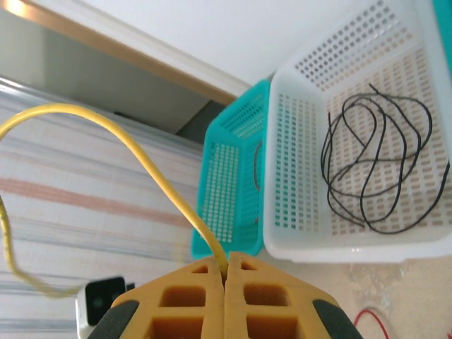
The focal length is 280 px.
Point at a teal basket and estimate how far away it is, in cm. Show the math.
Location: (231, 190)
Endpoints: (228, 253), (235, 101)
Apparent size = √((235 − 228)² + (253 − 101)²) = 152 px
Actual size ≈ 35.6 cm
Depth = focal length × actual size / apparent size = 280 × 35.6 / 152 = 65.6 cm
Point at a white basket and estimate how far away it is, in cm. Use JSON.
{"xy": [385, 46], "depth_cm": 42.2}
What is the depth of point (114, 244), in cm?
76.1
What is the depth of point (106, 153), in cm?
81.6
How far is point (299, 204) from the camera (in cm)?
45.4
